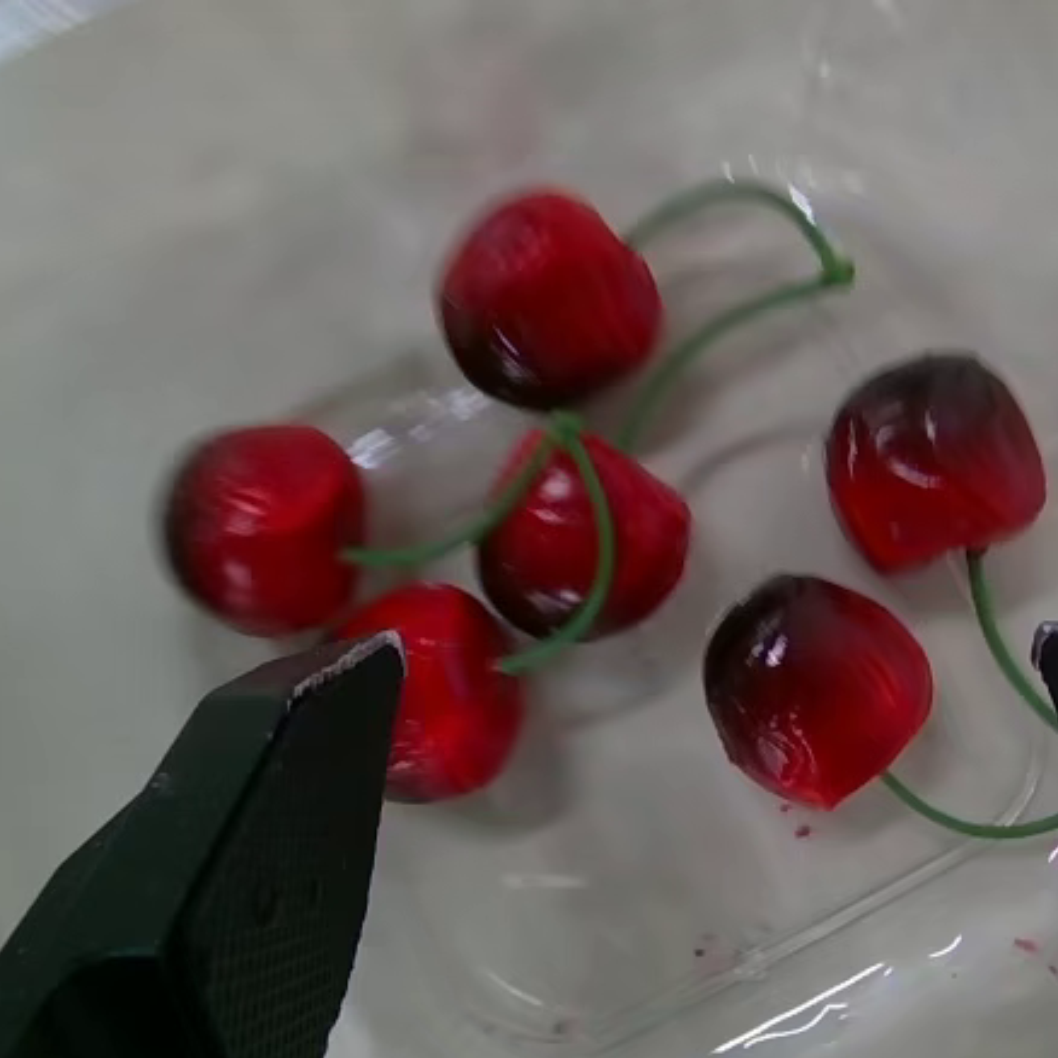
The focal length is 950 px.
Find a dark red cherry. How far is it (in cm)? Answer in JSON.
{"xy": [817, 682], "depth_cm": 12.8}
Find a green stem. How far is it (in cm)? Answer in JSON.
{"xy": [566, 428], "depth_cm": 13.3}
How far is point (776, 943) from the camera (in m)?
0.14
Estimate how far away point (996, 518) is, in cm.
13.0
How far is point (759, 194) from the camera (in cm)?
14.7
